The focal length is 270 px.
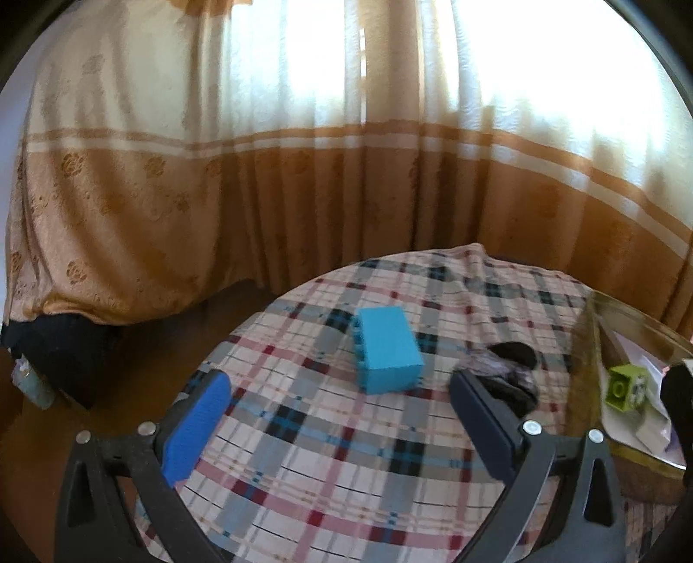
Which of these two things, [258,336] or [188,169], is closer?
[258,336]

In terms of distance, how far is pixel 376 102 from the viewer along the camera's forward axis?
1.600ft

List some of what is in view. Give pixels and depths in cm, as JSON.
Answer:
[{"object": "bench", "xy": [303, 468], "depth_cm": 13.5}, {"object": "blue block", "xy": [387, 348], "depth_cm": 18.1}]

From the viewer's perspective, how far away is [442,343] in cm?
22.2

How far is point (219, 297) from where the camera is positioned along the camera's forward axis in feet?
4.043

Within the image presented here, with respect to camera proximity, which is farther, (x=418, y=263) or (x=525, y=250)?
(x=525, y=250)

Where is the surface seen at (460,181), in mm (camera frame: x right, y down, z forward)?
(257, -244, 483)

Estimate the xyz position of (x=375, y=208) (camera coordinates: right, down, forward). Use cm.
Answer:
(9.2, -22.2, 63.7)

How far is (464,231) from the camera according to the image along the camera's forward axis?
531 mm

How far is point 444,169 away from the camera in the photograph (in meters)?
0.513

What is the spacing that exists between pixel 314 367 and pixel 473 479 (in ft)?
0.469

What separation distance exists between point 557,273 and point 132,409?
127.4cm

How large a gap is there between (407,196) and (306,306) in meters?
0.432

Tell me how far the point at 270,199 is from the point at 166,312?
1.944 ft

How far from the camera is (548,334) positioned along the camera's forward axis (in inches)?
8.52

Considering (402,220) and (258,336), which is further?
(402,220)

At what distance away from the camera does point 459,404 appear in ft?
0.302

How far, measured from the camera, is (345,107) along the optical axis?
529 millimetres
